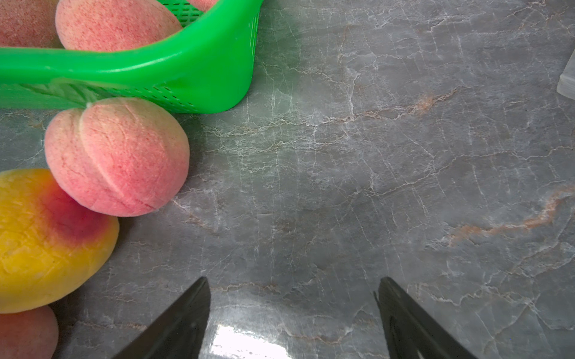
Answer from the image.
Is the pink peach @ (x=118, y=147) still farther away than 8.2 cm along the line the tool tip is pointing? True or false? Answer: False
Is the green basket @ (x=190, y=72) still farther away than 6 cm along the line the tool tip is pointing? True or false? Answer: False
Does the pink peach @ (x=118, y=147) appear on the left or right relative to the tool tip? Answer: left
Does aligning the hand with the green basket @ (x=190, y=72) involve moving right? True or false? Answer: False
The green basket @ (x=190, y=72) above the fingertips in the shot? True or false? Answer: True
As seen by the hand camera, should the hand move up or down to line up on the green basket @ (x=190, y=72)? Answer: up
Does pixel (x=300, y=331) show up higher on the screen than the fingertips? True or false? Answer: False
